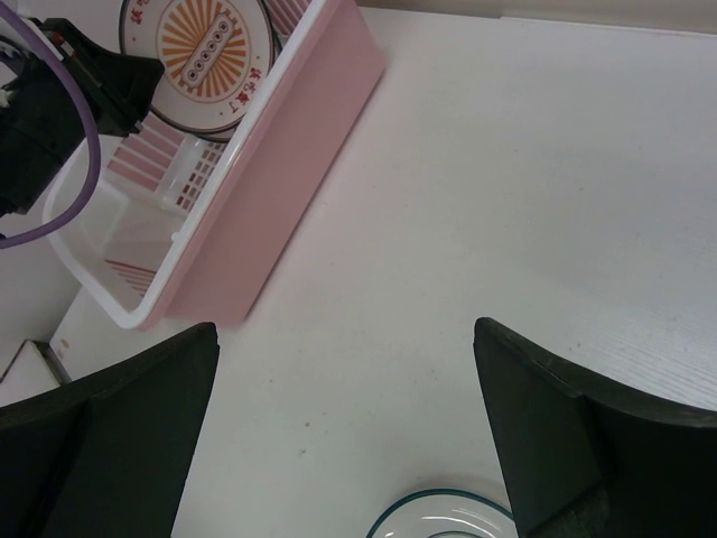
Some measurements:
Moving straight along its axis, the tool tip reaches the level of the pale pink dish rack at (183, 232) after 0.210 m.
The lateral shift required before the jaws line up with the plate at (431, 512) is 0.064 m right.
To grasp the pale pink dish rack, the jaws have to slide left.
